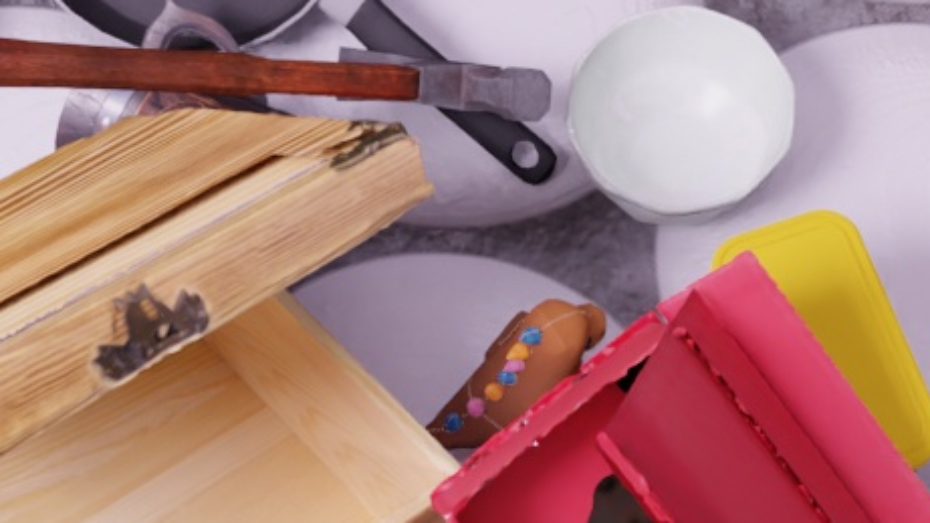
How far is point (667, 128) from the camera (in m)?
0.928
